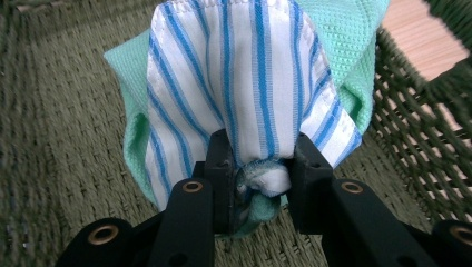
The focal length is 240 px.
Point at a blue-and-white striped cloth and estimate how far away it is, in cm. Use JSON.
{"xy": [239, 75], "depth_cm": 8.2}
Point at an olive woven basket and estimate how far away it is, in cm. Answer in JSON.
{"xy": [68, 185], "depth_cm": 18.7}
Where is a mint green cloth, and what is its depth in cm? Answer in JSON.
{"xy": [346, 19], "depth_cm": 10.6}
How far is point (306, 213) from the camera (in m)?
0.078
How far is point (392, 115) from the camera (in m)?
0.175
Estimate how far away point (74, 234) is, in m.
0.176
